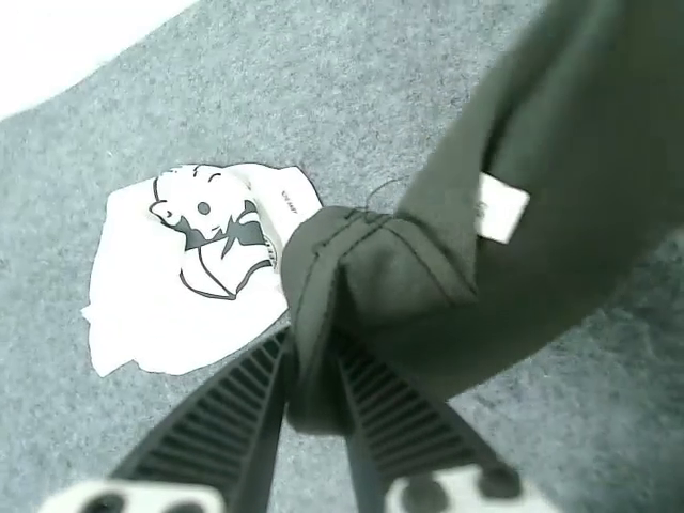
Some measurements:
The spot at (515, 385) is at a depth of 25.5 cm.
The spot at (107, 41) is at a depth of 48.1 cm.
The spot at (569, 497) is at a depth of 23.2 cm.
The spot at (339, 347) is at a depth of 12.3 cm.
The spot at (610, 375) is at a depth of 23.9 cm.
